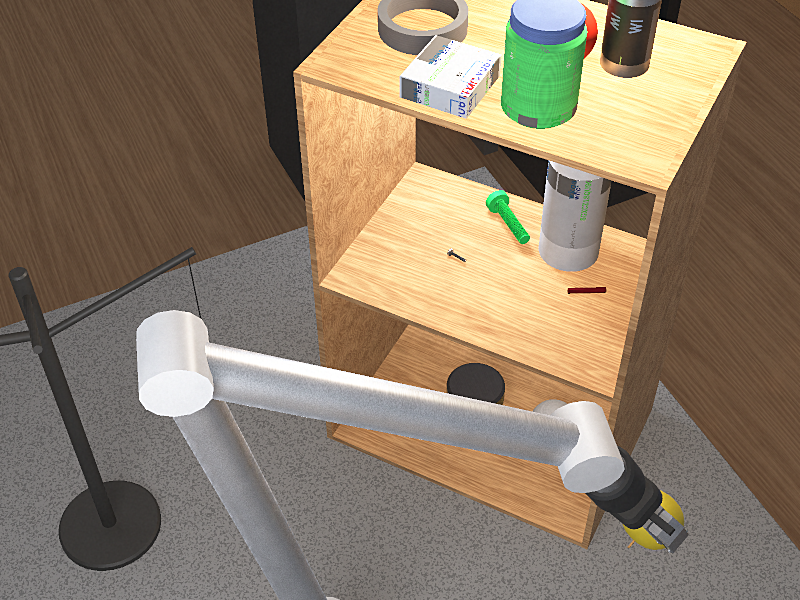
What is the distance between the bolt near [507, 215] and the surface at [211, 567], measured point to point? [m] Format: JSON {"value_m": 0.60}
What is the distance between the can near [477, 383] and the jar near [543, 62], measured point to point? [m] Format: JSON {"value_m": 0.70}
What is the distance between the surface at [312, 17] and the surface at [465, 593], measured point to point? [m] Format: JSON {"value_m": 1.46}
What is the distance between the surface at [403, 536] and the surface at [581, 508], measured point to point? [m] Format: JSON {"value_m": 0.25}
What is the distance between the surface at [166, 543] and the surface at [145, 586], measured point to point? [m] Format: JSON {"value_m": 0.07}
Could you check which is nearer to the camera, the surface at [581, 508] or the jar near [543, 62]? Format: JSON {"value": "jar near [543, 62]"}
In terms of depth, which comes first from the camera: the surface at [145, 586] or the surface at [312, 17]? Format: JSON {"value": "surface at [145, 586]"}
